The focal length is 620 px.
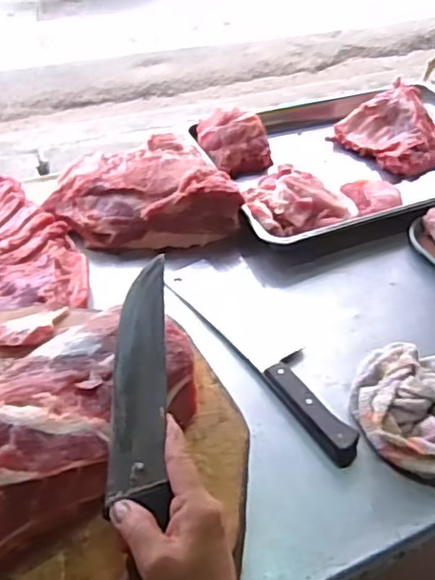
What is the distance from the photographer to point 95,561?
1.668ft

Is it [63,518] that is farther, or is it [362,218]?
[362,218]

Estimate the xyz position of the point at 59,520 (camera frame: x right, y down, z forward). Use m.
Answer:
(-0.121, 0.178, 0.522)

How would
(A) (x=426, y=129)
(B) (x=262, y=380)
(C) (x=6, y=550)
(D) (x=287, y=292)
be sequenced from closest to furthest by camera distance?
1. (C) (x=6, y=550)
2. (B) (x=262, y=380)
3. (D) (x=287, y=292)
4. (A) (x=426, y=129)

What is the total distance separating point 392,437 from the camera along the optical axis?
2.185ft

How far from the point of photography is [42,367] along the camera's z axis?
0.555m

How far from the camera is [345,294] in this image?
0.887m

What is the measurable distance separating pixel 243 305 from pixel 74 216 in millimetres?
278

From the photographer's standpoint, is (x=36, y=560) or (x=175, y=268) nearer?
(x=36, y=560)

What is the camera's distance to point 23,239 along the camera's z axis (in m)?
0.871

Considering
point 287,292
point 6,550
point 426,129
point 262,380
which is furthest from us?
point 426,129

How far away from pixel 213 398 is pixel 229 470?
0.260 feet

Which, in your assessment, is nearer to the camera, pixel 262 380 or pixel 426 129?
pixel 262 380

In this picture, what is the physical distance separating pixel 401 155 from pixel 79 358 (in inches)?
29.25

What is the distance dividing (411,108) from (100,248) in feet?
2.169

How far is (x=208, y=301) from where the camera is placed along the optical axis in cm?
85.7

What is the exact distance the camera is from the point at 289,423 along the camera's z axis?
711 mm

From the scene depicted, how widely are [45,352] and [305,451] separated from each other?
303 mm

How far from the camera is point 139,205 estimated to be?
90.9 centimetres

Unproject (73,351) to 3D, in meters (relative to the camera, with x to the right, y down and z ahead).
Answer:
(-0.123, 0.050, 0.562)

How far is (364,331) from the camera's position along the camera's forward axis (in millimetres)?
830

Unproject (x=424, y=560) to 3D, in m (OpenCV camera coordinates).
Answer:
(0.446, 0.567, 1.345)

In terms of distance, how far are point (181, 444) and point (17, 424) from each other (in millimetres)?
127
